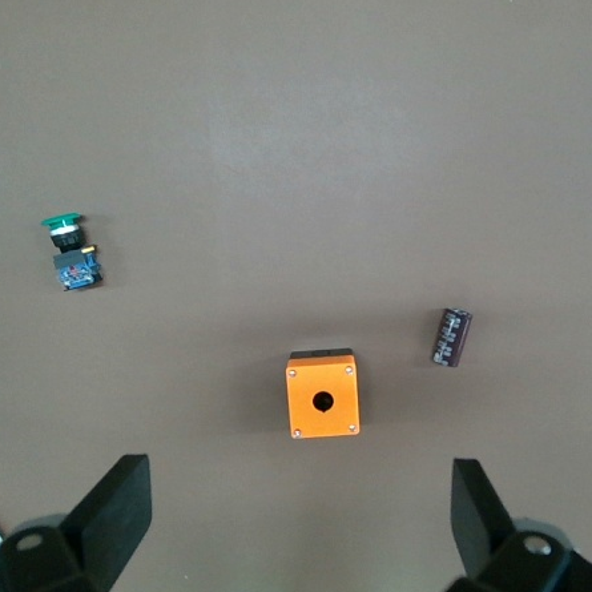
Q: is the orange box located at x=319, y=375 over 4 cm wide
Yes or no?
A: yes
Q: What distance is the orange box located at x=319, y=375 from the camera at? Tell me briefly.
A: I'd say 53.3 cm.
